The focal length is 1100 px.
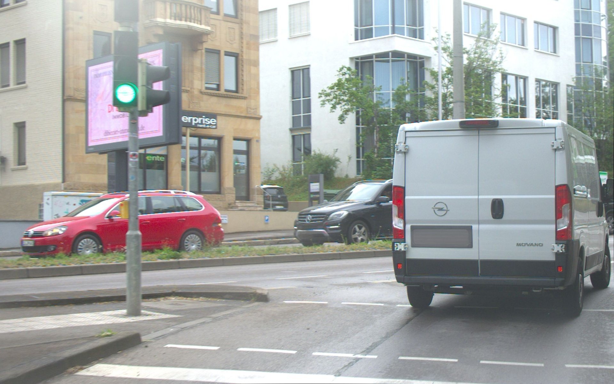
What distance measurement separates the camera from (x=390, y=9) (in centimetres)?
5683

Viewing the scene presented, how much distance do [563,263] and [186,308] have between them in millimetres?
4176

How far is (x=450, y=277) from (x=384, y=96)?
45.0 meters

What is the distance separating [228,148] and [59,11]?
9.33 meters

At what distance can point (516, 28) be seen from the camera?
2448 inches

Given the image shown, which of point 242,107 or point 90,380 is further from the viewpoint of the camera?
point 242,107

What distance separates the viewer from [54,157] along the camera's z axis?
42.2 metres

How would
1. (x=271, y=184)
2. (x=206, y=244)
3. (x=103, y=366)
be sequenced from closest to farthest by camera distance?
(x=103, y=366)
(x=206, y=244)
(x=271, y=184)

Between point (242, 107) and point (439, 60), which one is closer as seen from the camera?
point (242, 107)

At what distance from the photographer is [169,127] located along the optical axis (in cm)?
3189

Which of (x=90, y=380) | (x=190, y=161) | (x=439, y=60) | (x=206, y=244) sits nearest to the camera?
(x=90, y=380)

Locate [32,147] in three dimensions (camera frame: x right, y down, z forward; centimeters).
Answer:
(-1093, -163, 4387)

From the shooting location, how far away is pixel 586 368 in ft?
29.6

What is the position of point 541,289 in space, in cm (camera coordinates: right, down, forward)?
(245, 105, 1138)

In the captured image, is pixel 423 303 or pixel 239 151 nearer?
pixel 423 303

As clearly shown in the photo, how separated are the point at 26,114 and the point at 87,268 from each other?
2614 centimetres

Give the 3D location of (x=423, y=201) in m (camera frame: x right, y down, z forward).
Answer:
(1.29, 0.14, 11.92)

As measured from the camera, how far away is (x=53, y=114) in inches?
1662

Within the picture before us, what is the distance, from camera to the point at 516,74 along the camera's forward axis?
203ft

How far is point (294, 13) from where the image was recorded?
59.7 meters

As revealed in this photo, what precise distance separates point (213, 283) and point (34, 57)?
29429mm

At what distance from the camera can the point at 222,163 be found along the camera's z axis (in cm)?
4978

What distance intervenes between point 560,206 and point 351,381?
4134 mm
